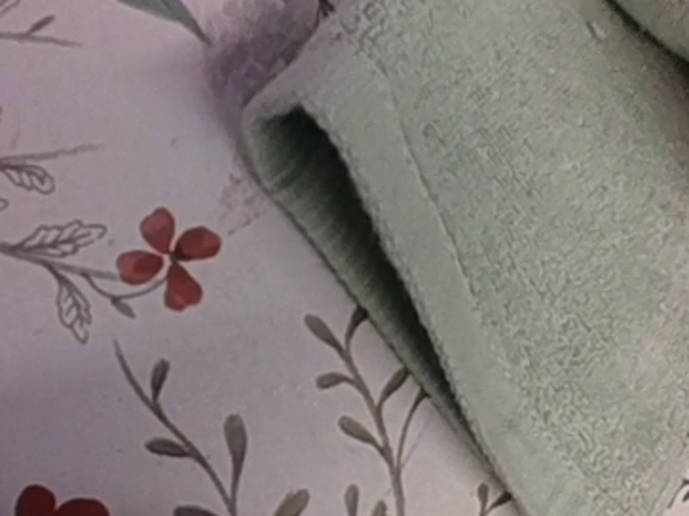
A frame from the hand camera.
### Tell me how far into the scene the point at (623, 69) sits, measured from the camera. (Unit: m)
0.140 m from the camera.

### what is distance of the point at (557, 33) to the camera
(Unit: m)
Close to 0.128 m.

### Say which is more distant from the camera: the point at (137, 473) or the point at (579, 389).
the point at (579, 389)

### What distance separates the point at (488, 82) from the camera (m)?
I'd estimate 0.116 m.

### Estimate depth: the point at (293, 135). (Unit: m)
I'd estimate 0.102 m.

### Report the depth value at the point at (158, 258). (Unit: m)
0.093 m, roughly.

